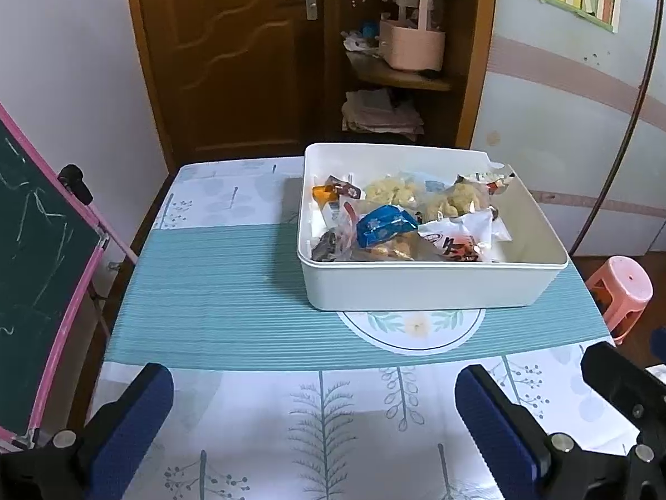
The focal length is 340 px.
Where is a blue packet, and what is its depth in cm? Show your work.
Location: (382, 223)
Opposite edges: (378, 207), (389, 239)
Size in pixels = sqrt((389 - 378)^2 + (239 - 207)^2) = 34 px
Real size: about 3.8 cm
Distance = focal length * real size / size in pixels = 340 * 3.8 / 34 = 38.0 cm
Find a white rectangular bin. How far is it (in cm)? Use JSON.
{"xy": [430, 291], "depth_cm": 34.4}
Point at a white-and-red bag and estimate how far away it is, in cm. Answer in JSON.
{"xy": [461, 235], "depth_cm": 36.0}
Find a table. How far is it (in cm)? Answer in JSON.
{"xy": [312, 477], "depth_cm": 26.4}
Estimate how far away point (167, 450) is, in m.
0.28
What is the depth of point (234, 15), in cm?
113.8
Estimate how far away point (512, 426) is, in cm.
7.1
